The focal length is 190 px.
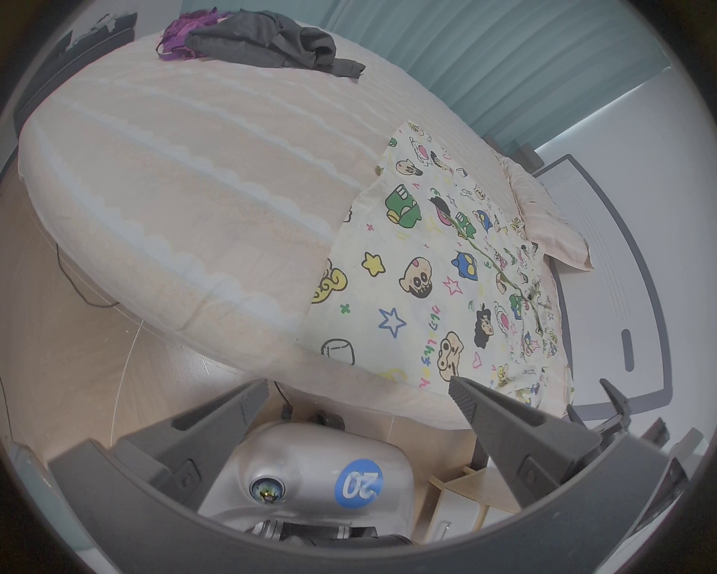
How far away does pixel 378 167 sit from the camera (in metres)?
0.219

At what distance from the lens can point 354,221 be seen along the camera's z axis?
165 millimetres

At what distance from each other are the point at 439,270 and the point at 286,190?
170 millimetres

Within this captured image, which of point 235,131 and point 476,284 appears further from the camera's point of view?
point 476,284

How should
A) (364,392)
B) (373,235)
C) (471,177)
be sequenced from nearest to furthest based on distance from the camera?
1. (364,392)
2. (373,235)
3. (471,177)

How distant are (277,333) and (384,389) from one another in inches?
3.44

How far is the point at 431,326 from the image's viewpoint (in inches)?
6.75

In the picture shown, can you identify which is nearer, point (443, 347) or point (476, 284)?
point (443, 347)

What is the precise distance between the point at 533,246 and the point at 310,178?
61.1cm

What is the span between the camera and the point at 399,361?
0.479 feet

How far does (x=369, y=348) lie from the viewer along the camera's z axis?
0.449 ft

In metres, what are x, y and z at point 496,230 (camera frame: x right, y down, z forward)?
(0.294, -0.121, 0.347)

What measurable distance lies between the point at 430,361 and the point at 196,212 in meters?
0.224

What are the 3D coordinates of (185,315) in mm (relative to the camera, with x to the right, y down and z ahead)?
(-105, 18, 94)

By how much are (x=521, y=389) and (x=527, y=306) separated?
185 mm

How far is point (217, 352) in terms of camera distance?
0.113 meters

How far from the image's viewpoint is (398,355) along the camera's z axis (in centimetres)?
14.7

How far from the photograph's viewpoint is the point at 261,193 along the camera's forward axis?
137 mm

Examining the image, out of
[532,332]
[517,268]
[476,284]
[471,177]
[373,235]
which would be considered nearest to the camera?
[373,235]

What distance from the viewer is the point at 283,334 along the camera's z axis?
0.116 meters

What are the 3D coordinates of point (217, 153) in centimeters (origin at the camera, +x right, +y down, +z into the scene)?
(-12.3, -11.8, 12.6)

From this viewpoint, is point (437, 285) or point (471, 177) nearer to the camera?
point (437, 285)

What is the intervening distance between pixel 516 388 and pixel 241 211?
39.6cm
